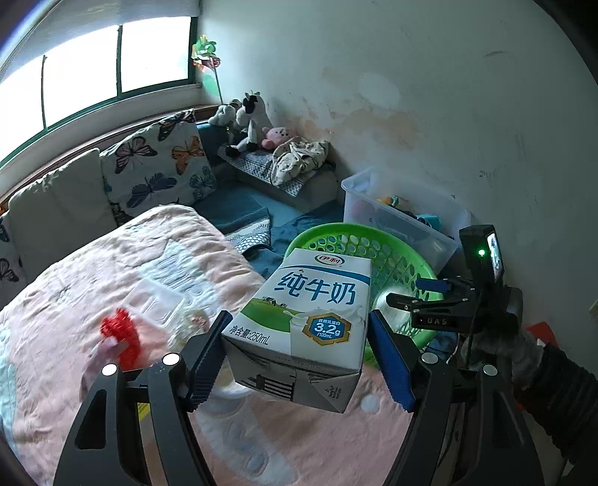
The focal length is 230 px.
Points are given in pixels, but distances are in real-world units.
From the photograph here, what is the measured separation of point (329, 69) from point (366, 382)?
112.3 cm

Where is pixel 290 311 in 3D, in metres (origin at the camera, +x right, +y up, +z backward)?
(-0.004, -0.027, -0.108)

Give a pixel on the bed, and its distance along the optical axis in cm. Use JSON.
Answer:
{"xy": [112, 284], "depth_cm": 28.6}

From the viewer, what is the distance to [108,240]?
35.8 cm

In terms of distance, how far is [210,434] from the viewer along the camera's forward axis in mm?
166

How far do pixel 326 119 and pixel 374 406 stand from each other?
43.11 inches

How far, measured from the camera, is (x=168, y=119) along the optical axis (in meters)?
0.859

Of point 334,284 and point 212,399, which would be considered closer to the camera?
point 334,284

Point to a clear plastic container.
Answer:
[157, 303]

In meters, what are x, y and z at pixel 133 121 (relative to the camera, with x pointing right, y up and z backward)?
(-1.236, 0.995, -1.176)

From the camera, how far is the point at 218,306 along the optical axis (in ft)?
0.941

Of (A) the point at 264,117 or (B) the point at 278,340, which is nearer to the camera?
(B) the point at 278,340

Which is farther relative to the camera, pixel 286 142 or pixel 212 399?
pixel 286 142

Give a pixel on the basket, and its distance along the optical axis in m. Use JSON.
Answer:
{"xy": [407, 262], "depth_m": 0.406}

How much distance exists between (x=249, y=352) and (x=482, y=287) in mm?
214

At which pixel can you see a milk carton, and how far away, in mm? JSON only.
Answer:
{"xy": [302, 325], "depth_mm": 99}

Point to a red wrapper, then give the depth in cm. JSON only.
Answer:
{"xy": [121, 333], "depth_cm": 18.5}

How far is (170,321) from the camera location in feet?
0.856

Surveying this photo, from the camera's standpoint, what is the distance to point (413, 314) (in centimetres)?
21.1

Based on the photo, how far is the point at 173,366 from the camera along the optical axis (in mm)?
65

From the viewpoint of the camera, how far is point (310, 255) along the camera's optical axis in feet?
0.522

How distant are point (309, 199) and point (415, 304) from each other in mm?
822
